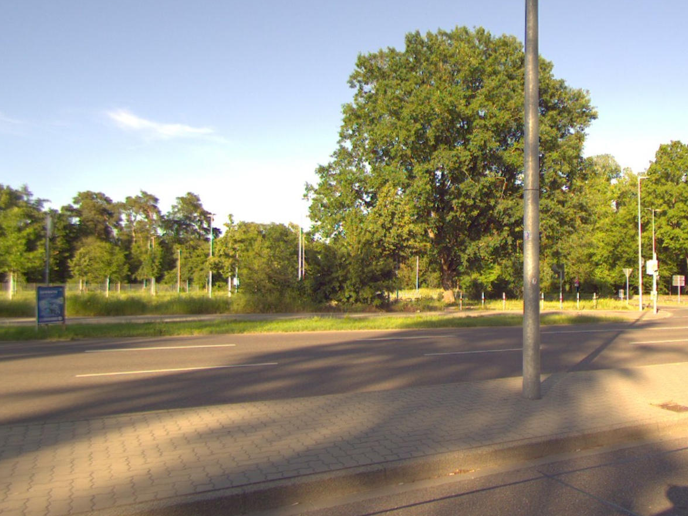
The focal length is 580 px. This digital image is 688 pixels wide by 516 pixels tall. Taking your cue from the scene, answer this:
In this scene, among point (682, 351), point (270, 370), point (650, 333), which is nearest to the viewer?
point (270, 370)

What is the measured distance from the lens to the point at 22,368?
9.20 meters

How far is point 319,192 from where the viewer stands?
42.0m

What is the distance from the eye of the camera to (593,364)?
8625 mm

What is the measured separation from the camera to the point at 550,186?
3850 centimetres

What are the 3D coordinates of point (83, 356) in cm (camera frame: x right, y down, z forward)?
(-439, 162, 1052)

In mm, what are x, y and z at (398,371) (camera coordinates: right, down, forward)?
(826, 1614, 8510)

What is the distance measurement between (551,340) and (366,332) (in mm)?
4780

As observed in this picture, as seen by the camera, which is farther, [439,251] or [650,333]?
[439,251]

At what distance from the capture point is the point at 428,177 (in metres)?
42.9

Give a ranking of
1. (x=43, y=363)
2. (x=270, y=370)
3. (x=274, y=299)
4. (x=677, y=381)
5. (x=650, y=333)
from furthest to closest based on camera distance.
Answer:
(x=274, y=299)
(x=650, y=333)
(x=43, y=363)
(x=270, y=370)
(x=677, y=381)

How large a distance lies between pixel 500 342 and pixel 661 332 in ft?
19.0

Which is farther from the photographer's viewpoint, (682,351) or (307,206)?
(307,206)

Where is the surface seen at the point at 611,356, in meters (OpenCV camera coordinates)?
(4.84, 1.72, 9.91)

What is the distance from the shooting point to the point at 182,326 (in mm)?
16507

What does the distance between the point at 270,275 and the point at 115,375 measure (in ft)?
63.3

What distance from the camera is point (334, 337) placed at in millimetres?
13511

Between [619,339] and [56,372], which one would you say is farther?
[619,339]

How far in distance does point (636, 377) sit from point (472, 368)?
243cm

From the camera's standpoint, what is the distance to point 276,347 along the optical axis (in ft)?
38.7

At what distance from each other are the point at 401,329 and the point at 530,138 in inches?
432

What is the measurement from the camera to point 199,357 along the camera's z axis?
1027 centimetres

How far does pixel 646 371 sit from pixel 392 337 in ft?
22.6
